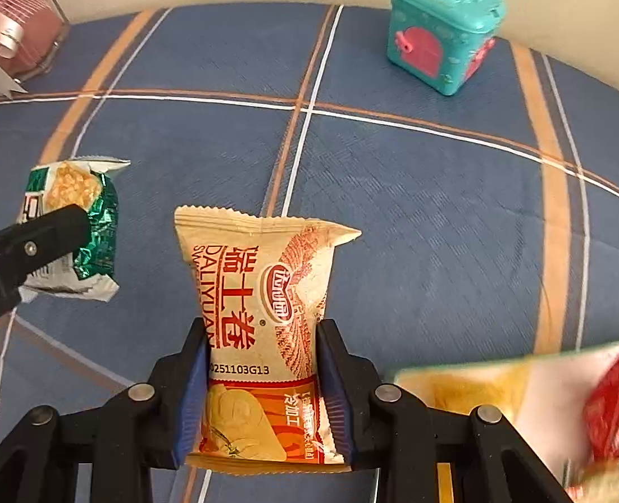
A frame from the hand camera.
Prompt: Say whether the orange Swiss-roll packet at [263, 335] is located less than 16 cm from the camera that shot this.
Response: Yes.

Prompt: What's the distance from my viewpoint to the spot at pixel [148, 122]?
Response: 24.7 cm.

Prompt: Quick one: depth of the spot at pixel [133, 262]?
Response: 21.1 cm.

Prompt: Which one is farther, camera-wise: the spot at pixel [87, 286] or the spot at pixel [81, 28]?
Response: The spot at pixel [81, 28].

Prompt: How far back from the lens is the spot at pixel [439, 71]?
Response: 23.9 cm.

